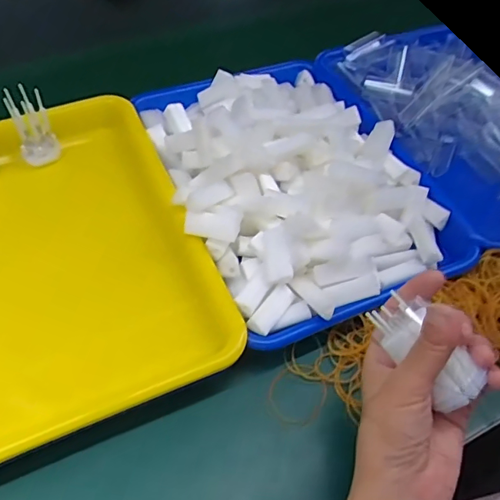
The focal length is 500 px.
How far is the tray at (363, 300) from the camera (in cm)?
48.9
